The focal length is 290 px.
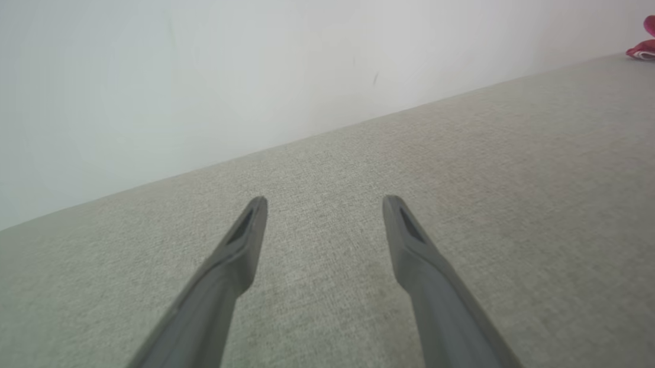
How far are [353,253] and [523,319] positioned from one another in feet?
0.244

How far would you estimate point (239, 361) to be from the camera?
10.7 cm

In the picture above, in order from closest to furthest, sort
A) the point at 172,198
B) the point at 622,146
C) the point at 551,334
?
the point at 551,334 < the point at 622,146 < the point at 172,198

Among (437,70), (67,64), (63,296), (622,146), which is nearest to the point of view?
(63,296)

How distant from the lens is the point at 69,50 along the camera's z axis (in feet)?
1.095

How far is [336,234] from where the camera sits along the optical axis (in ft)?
0.525

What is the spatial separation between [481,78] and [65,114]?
68.9cm

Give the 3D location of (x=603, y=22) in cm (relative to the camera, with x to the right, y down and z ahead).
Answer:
(58.3, -34.3, 59.3)

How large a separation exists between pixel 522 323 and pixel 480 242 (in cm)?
4.3

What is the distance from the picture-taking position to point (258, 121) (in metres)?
0.456

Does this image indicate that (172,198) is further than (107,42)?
No

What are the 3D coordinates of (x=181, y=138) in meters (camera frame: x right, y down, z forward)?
(-0.218, -0.068, 0.425)

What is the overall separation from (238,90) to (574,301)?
432mm

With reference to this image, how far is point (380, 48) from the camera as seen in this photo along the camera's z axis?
1.554 feet

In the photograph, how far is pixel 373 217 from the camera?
0.167 meters

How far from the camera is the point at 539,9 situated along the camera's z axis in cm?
54.6

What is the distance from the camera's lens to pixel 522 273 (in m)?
0.119

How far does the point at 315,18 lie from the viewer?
0.419 metres

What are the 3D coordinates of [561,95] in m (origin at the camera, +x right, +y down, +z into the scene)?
(0.222, -0.084, 0.272)

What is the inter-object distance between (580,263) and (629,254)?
0.021 meters

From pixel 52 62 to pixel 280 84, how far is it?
0.285 m

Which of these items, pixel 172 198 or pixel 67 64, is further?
pixel 67 64
